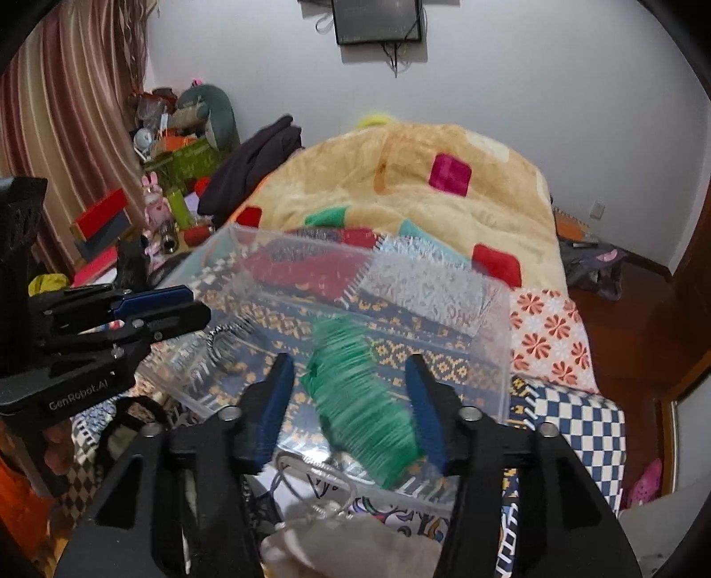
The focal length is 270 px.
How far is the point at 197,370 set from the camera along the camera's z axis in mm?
220

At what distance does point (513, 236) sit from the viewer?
1.452 ft

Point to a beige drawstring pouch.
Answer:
[356, 543]

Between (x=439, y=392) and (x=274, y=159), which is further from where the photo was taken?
(x=274, y=159)

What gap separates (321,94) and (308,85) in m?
0.092

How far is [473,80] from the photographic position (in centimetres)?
86.4

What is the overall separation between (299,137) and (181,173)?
2.882 feet

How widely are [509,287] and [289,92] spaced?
1.487m

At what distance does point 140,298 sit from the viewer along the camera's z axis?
0.467ft

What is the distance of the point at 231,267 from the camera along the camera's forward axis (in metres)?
0.262

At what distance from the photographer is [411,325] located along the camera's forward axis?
24.3 cm

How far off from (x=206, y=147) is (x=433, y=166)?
4.716ft

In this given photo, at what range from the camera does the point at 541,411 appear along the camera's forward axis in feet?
0.568

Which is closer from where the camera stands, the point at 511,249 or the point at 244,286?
the point at 244,286

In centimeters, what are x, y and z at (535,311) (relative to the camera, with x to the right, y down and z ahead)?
(25.9, 2.4, 31.3)

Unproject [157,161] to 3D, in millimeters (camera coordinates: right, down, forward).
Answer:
(-1109, -778, 1175)

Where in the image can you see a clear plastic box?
[445, 311]

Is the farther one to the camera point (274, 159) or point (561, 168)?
point (561, 168)

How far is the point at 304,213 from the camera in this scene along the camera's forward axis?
0.552 metres
